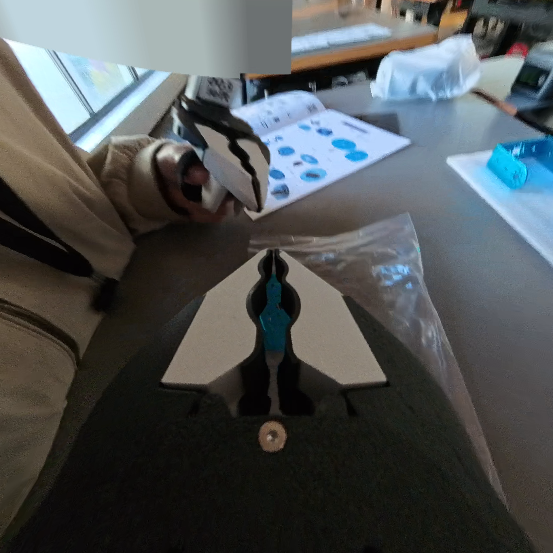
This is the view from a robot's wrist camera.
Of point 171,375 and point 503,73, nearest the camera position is point 171,375.
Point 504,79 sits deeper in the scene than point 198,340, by 386 mm.
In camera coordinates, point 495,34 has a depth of 2961 mm.
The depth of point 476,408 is 154 mm.
